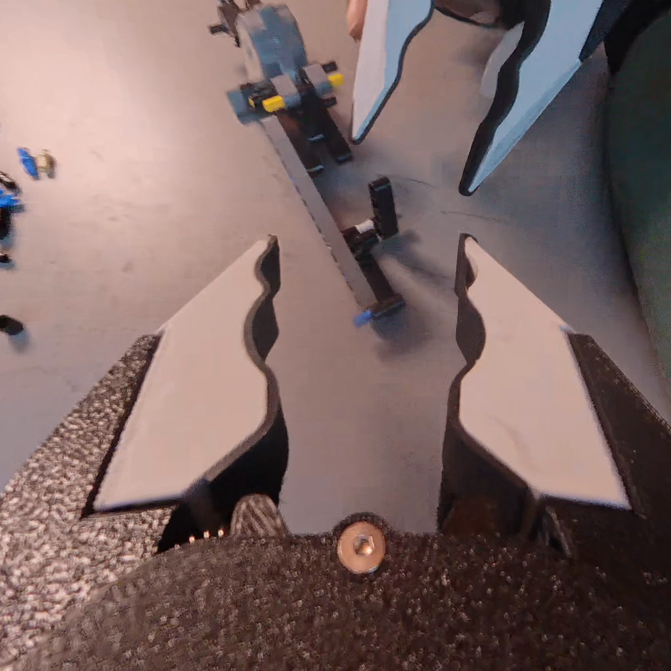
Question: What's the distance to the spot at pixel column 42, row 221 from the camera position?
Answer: 21.6 cm

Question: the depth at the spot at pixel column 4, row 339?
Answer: 20.0 cm

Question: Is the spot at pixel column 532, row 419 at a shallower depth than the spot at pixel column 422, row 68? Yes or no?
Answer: yes

